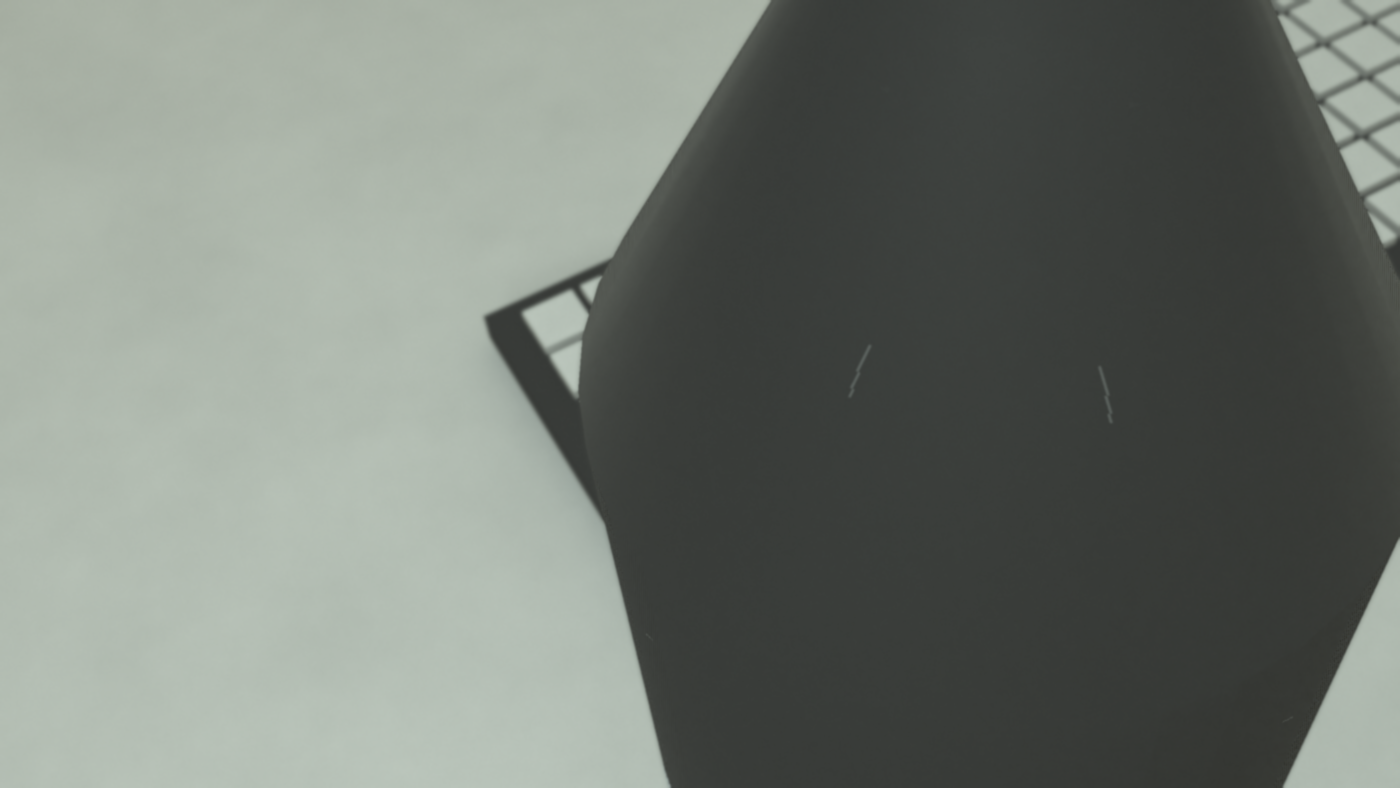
The camera sees pixel (1336, 119) at a depth of 49 cm.
A string stretched from pixel (612, 339) to pixel (1270, 349) would measure 6 cm.
The 3D distance between pixel (1336, 119) and pixel (956, 210) comes to 41 cm.
The distance between the lens and pixel (956, 210) is 13 cm.
Measured in 3D, the distance from pixel (953, 427) to pixel (524, 545) is 32 cm.
The distance between the lens and pixel (953, 427) is 13 cm.
The estimated depth of pixel (493, 677) from the camera is 41 cm.
From the viewpoint of this photo, pixel (524, 545) is 44 cm away.
